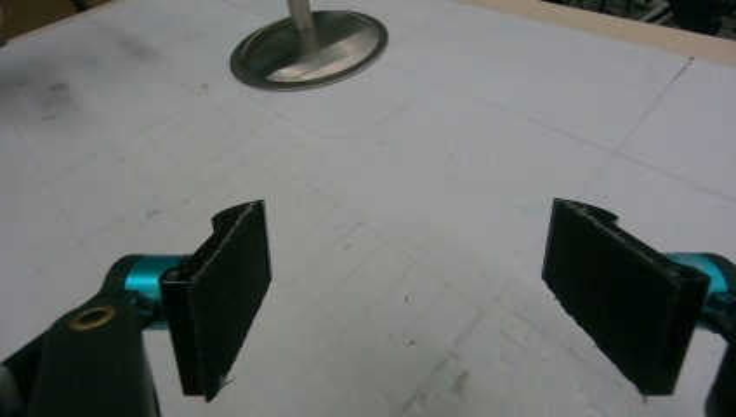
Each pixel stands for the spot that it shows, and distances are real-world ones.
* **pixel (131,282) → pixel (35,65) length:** 47.8 cm.
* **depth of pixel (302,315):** 17.3 cm.
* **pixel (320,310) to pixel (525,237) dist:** 10.6 cm.
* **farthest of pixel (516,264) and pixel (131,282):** Pixel (516,264).
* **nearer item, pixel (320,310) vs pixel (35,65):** Pixel (320,310).
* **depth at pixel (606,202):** 19.4 cm.
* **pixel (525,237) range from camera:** 18.6 cm.
